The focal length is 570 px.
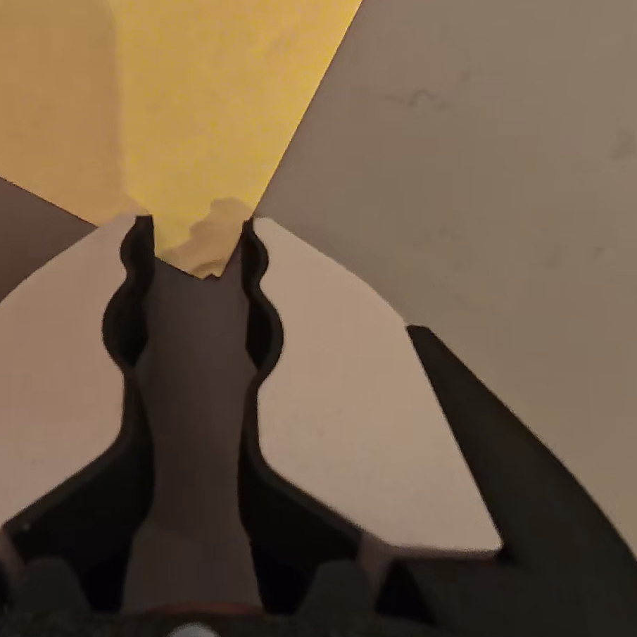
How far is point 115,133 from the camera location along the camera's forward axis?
5.31 inches

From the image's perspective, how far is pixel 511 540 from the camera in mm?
72

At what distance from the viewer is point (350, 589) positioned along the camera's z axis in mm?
62

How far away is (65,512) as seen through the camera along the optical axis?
0.205ft

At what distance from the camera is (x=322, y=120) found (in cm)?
14.7

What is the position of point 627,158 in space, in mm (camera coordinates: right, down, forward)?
(76, -43, 164)

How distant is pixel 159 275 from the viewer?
0.14 m

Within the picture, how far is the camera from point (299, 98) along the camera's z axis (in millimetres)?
145

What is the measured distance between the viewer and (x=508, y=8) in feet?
0.51

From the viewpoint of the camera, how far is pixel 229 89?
0.461ft
